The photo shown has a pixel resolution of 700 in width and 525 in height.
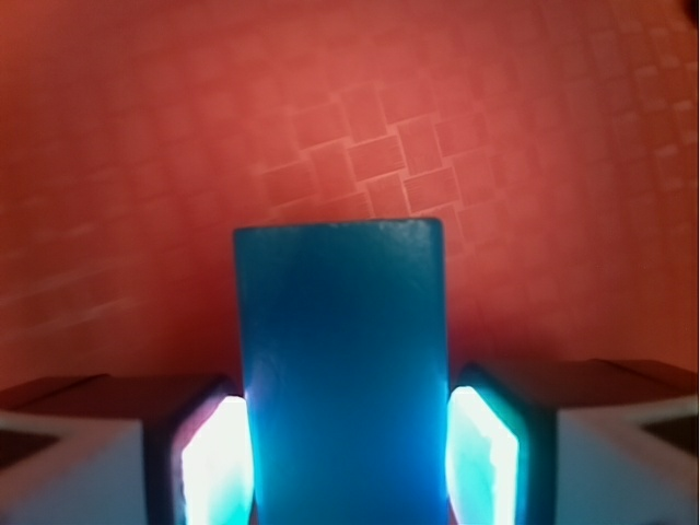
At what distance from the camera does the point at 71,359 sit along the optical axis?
0.283 feet

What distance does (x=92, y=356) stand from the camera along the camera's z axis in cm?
8.7

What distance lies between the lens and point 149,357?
87mm

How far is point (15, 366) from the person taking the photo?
85 millimetres

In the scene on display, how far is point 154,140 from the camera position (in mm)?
82

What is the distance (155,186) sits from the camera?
3.27 inches

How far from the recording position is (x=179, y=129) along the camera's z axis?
8.2cm

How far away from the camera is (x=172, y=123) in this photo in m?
0.082
